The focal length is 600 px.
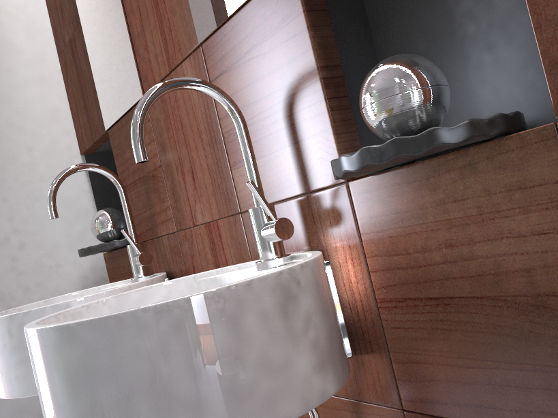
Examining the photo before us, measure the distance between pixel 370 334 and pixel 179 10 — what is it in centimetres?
71

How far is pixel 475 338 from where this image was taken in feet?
2.26

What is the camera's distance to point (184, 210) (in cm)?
131

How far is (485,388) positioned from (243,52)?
2.04 feet

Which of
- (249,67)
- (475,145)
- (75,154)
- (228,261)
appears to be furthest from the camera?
(75,154)

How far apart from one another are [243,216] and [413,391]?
44 cm

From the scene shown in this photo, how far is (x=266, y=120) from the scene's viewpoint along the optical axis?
0.97m

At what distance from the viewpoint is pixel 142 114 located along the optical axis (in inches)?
33.5

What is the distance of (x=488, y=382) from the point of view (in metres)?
0.69

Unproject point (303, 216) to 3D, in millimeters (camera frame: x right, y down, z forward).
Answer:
(38, 11, 930)

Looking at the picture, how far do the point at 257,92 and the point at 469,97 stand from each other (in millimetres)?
344

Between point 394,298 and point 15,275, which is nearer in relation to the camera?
point 394,298

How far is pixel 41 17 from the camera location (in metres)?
1.90

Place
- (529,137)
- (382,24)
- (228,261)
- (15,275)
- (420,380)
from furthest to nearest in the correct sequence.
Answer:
(15,275), (228,261), (382,24), (420,380), (529,137)

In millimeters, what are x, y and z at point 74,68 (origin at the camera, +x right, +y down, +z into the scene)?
(-608, -418, 1786)

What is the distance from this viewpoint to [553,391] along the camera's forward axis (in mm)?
618

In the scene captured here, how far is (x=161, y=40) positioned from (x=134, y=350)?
781 millimetres

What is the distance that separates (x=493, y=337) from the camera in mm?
669

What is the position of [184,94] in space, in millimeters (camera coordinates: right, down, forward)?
(-187, -228, 1196)

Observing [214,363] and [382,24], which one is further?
[382,24]

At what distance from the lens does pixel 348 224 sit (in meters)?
0.84

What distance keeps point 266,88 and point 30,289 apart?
1170 millimetres

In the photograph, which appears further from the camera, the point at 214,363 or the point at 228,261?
the point at 228,261
